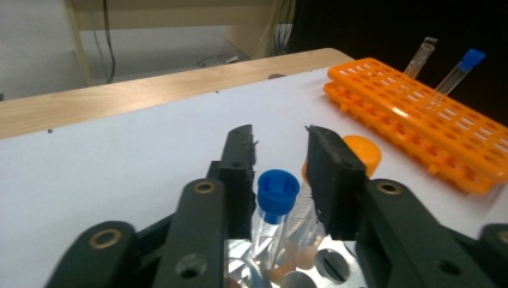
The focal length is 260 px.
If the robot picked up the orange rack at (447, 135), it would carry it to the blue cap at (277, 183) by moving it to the left in the frame.
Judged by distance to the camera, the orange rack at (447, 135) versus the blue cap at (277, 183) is farther.
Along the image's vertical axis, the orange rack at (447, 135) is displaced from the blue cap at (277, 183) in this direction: up.
